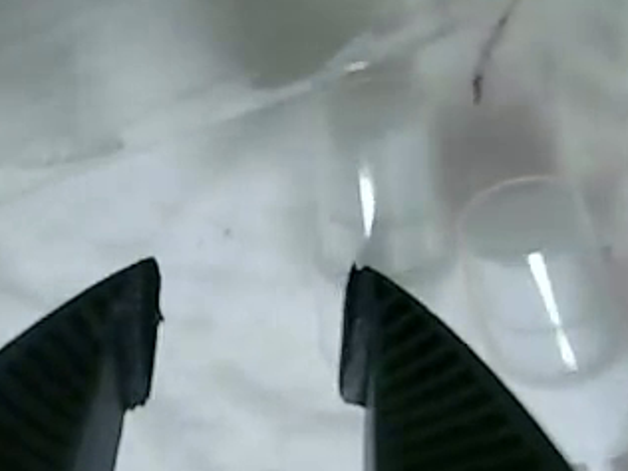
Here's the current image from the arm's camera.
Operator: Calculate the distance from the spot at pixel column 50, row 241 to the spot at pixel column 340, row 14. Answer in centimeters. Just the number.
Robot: 5.7
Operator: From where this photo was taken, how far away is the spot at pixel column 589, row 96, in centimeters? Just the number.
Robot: 13.5
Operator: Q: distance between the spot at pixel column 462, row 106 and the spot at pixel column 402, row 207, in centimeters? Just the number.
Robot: 1.8
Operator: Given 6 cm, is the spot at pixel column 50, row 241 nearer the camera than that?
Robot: nope
